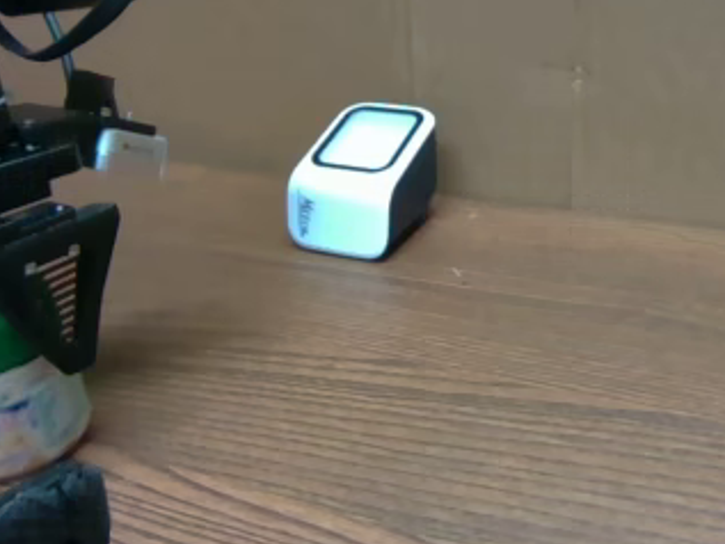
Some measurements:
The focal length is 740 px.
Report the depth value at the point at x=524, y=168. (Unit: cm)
64.2
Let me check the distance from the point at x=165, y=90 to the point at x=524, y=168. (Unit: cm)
40.6
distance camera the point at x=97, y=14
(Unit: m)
0.352
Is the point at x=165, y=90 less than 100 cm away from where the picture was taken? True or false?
true
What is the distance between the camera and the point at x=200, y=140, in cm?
83.0
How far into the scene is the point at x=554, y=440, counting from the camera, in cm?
37.8
